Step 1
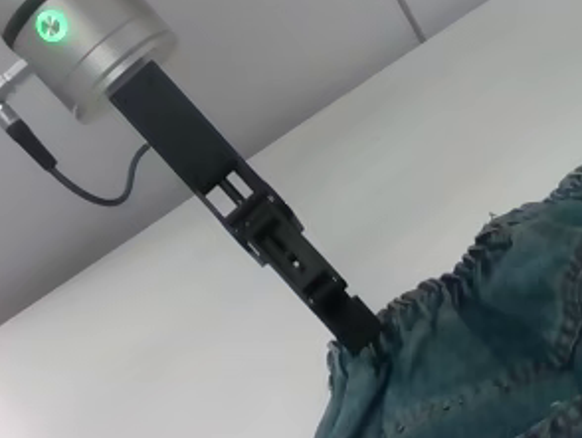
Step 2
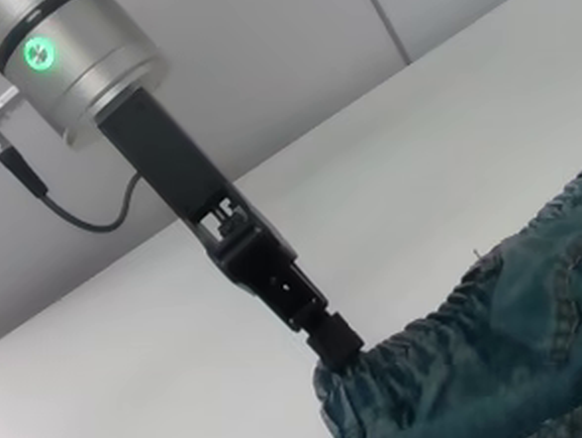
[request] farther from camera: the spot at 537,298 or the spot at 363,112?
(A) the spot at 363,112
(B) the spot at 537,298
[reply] (A)
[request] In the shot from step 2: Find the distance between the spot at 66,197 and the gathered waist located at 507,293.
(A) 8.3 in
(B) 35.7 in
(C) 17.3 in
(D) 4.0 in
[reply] (C)
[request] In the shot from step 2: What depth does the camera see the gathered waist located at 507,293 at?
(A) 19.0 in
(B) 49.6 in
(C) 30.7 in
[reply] (A)
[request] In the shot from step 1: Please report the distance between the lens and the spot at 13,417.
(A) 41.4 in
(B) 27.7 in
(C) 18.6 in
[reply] (B)
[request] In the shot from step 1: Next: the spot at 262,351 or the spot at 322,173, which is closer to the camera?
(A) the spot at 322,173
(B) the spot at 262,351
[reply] (B)
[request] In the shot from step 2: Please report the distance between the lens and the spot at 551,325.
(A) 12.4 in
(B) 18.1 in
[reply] (B)
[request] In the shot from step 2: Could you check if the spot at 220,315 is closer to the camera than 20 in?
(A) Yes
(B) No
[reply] (B)
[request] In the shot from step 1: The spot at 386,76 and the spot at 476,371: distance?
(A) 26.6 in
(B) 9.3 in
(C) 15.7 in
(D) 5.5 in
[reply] (C)
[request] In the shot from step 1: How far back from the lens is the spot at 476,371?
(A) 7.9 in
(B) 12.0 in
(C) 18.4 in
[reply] (C)
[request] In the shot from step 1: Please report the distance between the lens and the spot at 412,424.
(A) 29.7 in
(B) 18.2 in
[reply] (B)
